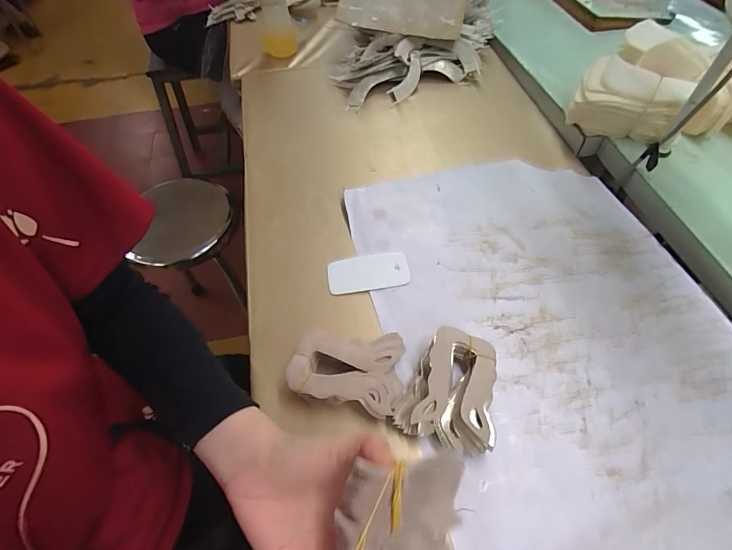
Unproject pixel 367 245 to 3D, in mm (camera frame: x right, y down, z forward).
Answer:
(2, -40, 534)

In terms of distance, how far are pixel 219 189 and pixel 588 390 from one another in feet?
2.745

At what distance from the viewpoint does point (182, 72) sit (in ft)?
3.824

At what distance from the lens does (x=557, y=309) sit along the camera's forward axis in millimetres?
471

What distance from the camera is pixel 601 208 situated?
0.562m

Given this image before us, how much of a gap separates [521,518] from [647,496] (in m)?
0.118

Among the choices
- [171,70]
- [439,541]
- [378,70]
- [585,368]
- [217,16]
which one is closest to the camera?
[439,541]

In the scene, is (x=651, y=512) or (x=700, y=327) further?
(x=700, y=327)

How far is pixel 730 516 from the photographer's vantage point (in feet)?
1.134

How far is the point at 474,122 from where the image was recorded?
2.201 ft

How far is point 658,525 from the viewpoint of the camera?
0.344 metres

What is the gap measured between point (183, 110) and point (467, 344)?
1.615 meters

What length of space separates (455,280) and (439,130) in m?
0.290

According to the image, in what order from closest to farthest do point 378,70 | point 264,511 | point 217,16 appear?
1. point 264,511
2. point 378,70
3. point 217,16

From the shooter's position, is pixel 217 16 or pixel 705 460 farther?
pixel 217 16

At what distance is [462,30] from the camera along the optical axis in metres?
0.736

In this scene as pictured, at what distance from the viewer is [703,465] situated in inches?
14.62

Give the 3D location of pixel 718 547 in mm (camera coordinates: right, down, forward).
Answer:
(296, 228, 332)

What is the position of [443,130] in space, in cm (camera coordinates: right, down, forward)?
(12.8, -23.9, 65.6)

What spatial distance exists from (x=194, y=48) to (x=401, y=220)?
0.925 m

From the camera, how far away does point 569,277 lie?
0.499 m

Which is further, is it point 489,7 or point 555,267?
point 489,7

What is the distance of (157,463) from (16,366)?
21.5 centimetres
